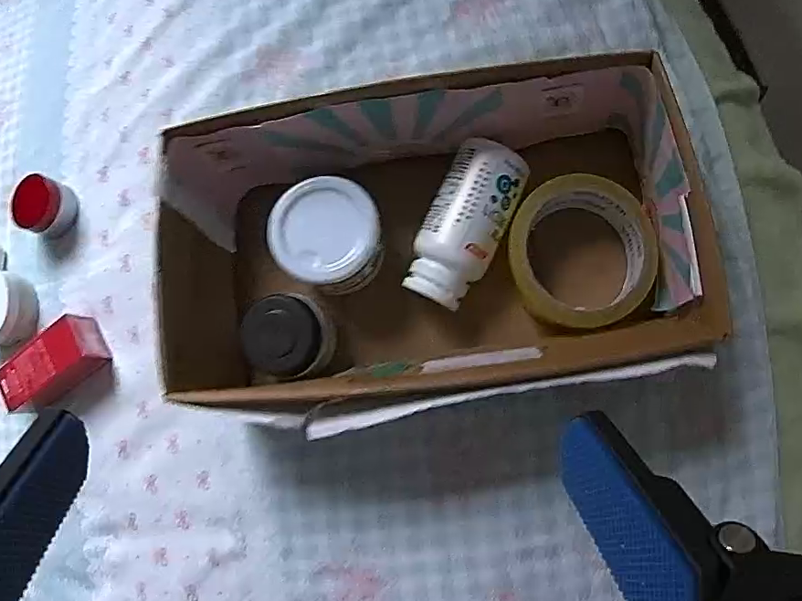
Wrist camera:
Q1. To make the white bottle seen at (463, 228) bump the white-lidded jar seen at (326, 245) by a sideways shove, should the shove go leftward or rightward, as the camera sees it?
(A) rightward
(B) leftward
A1. B

Q2. If a strip of tape covers one side edge of the picture far enough to hide the white-lidded jar but not the white bottle seen at (463, 228), which edge is it on: left or right?
(A) left
(B) right
A2. A

Q3. Which direction, right or left, would you tug the red box seen at (68, 352) to get it farther from the middle of the image?
(A) right
(B) left
A3. B

